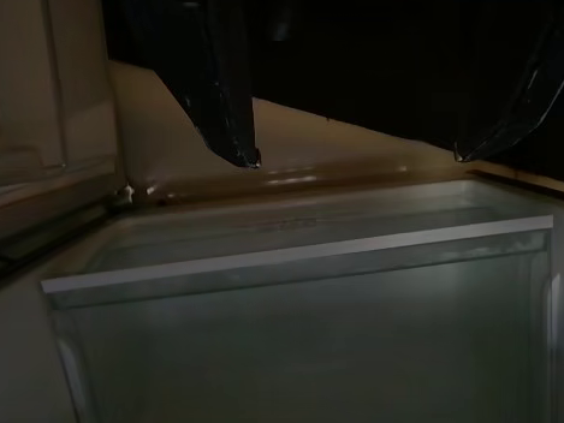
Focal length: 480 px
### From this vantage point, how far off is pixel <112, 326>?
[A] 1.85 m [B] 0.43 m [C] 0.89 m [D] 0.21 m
[B] 0.43 m

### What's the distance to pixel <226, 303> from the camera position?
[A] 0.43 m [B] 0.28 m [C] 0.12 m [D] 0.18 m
[A] 0.43 m

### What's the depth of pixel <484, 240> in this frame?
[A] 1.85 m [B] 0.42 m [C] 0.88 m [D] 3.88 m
[B] 0.42 m

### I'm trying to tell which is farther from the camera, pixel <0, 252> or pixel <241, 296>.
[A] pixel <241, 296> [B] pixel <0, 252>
[A] pixel <241, 296>

